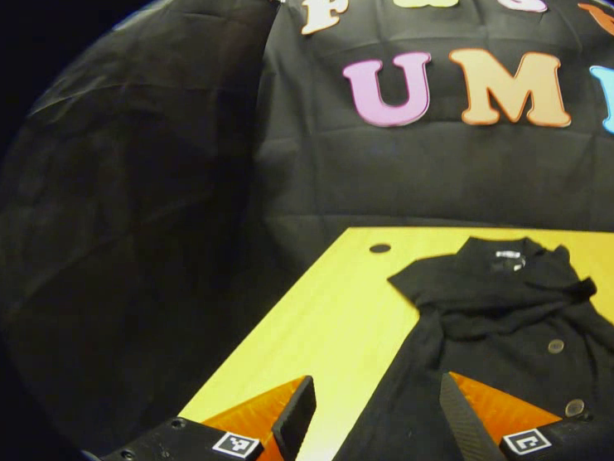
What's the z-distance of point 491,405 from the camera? ~6.4 centimeters.
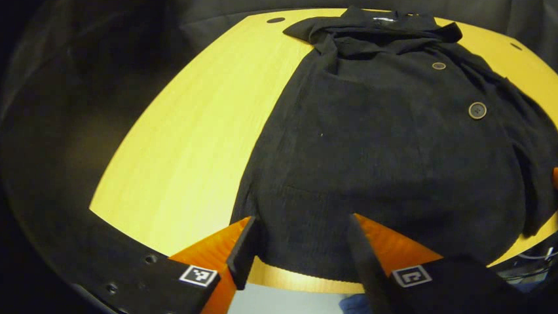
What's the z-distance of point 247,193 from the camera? ~16.4 centimeters.
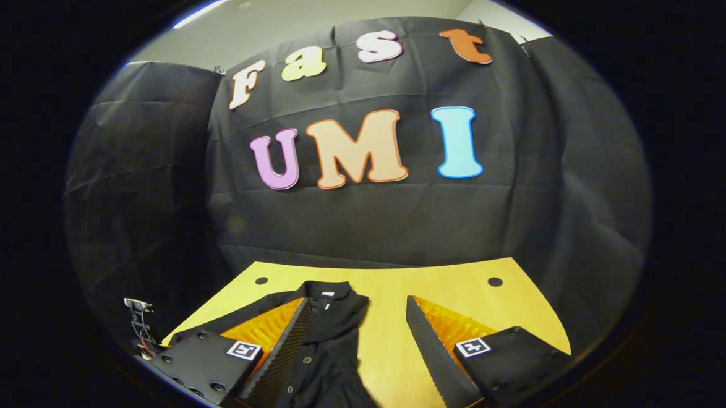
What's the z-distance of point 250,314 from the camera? ~42.1 centimeters.
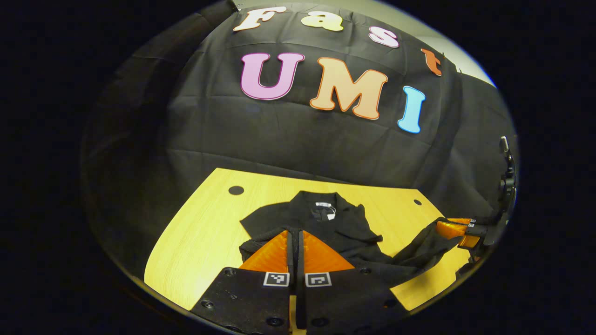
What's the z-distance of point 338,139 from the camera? ~66.8 centimeters.
